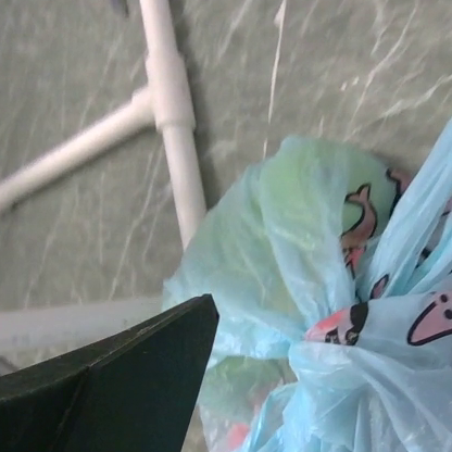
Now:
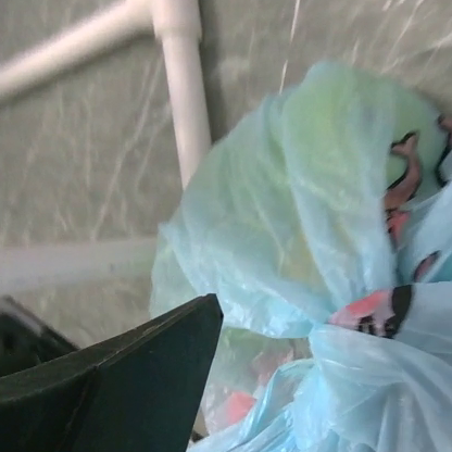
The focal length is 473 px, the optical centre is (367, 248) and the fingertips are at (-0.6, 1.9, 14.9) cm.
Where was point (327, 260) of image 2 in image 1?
[299, 289]
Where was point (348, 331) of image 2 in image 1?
[318, 344]
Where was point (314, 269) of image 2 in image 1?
[289, 298]
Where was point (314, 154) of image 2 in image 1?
[285, 208]
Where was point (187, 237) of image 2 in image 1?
[187, 286]
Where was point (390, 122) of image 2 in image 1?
[345, 177]
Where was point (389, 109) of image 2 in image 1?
[344, 167]
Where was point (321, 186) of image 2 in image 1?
[291, 232]
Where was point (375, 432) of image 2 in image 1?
[351, 435]
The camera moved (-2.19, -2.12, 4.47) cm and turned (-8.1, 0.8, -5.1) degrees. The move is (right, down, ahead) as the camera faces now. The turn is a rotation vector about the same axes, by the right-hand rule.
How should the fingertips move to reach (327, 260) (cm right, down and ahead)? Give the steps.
Match in image 1: (299, 289)
Lens distortion: small
Without the rotation = (299, 289) rotated by (8.1, -0.8, 5.1) degrees = (292, 216)
Disparity in y = 216 - 260 = -44 px
Pixels from centre = 216 - 248 = -32 px
Depth = (focal length · move down - pixels from centre · move ahead) / disparity = (473 · (-2.12) - (-32) · 4.47) / (-44) = (-1002.76 - (-143.04)) / (-44) = -859.72 / (-44) = 19.5 cm
Right of the camera = (x - centre x) · depth / focal length = (327 - 367) · 19.5 / 473 = -1.6 cm
Down from the camera = (y - centre y) · depth / focal length = (260 - 248) · 19.5 / 473 = 0.5 cm
Offset = (right, down, depth) - fingertips = (-1.6, 0.5, 19.5) - (-0.6, 1.9, 14.9) = (-1.0, -1.4, 4.6) cm
Between the fingers? no
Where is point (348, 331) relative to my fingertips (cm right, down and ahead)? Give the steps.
Match in image 1: (318, 344)
Lens distortion: small
Without the rotation = (318, 344) rotated by (8.1, -0.8, 5.1) degrees = (307, 271)
Disparity in y = 271 - 331 = -60 px
Pixels from centre = 271 - 248 = 23 px
Depth = (focal length · move down - pixels from centre · move ahead) / disparity = (473 · (-2.12) - 23 · 4.47) / (-60) = (-1002.76 - 102.81) / (-60) = -1105.57 / (-60) = 18.4 cm
Right of the camera = (x - centre x) · depth / focal length = (348 - 367) · 18.4 / 473 = -0.7 cm
Down from the camera = (y - centre y) · depth / focal length = (331 - 248) · 18.4 / 473 = 3.2 cm
Offset = (right, down, depth) - fingertips = (-0.7, 3.2, 18.4) - (-0.6, 1.9, 14.9) = (-0.1, 1.3, 3.5) cm
Between the fingers? no
